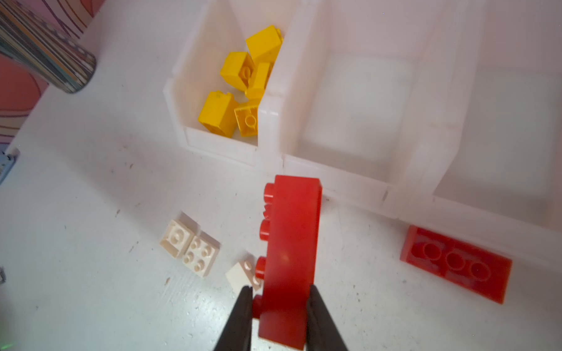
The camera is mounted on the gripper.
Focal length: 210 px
What distance is point [487, 131] from the camera at? Use a full sentence.
From the lens, point [487, 131] is about 20.2 centimeters away.
Pick the farther one: the long red brick at [292, 251] or point [159, 315]. Use a full sentence.
For the long red brick at [292, 251] versus point [159, 315], the deeper object is point [159, 315].
Determine whether point [418, 131] is positioned farther from the camera than point [84, 249]. Reply YES or NO.
NO
Pick the farther one: point [316, 7] or the table at [83, 284]. Use a full sentence.
Checking point [316, 7] against the table at [83, 284], the farther from the camera turns out to be the table at [83, 284].
i need the depth for point [520, 269]
Use a full sentence.
From the lens, point [520, 269] is about 17.6 centimeters away.
Checking: how far is point [98, 284] from my camera right now? Use a full sentence.
Point [98, 284] is at a depth of 26.4 centimeters.
